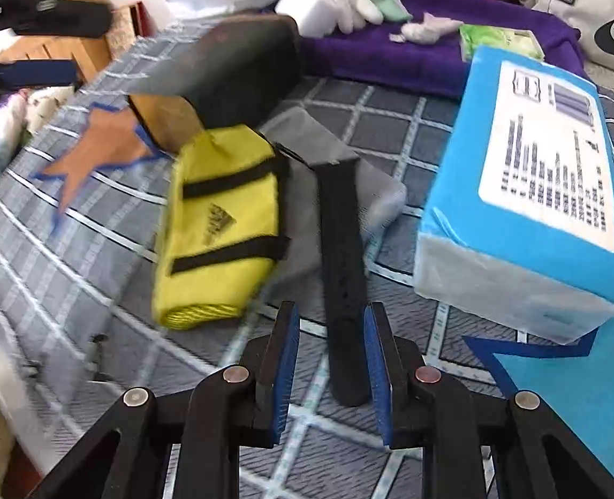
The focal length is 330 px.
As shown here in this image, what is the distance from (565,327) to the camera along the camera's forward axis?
0.107 meters

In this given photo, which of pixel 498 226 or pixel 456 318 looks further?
pixel 456 318

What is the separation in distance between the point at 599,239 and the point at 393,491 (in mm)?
131

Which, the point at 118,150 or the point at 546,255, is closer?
the point at 546,255

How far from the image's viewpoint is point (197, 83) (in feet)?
0.563

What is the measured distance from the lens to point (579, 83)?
0.128 metres

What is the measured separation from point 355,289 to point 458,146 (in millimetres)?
80

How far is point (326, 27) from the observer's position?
0.838ft

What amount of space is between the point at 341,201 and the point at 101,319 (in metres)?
0.161

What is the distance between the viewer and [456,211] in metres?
0.106

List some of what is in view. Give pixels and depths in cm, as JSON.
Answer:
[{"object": "black strap", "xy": [343, 259], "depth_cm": 16.1}, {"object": "blue tissue pack", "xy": [529, 196], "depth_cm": 10.1}, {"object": "yellow pouch", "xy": [217, 228], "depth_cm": 16.4}]

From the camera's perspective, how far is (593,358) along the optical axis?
4.30 inches

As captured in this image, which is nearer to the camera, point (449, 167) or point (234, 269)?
point (449, 167)

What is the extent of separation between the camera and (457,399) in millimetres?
69

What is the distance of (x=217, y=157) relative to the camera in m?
0.179

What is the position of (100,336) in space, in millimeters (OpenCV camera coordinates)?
(-124, 54, 165)

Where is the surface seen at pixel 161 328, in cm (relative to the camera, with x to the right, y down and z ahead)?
(-7.8, 4.3, 16.2)

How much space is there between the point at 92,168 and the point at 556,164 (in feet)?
1.103
